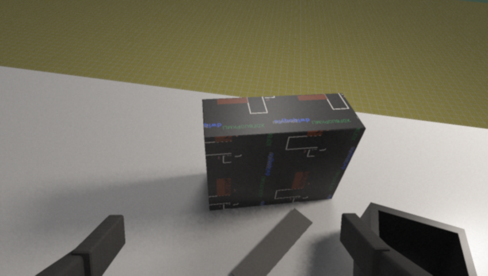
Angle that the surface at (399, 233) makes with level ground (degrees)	90
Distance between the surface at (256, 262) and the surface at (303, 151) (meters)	0.125
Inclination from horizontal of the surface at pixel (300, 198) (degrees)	90
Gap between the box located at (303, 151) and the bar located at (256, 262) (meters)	0.009
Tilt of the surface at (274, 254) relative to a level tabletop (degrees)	0
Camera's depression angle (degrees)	44
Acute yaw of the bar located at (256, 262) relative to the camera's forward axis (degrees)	42
